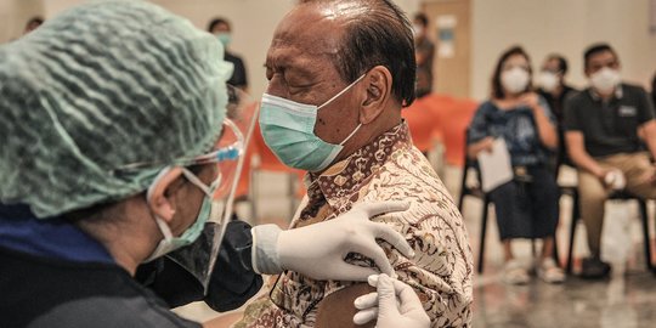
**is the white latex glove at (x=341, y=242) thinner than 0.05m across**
Nope

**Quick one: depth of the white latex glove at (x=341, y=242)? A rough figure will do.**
About 1.6m.

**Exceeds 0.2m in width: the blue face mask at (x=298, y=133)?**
Nope

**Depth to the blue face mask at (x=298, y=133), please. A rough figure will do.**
I'd say 1.7m.

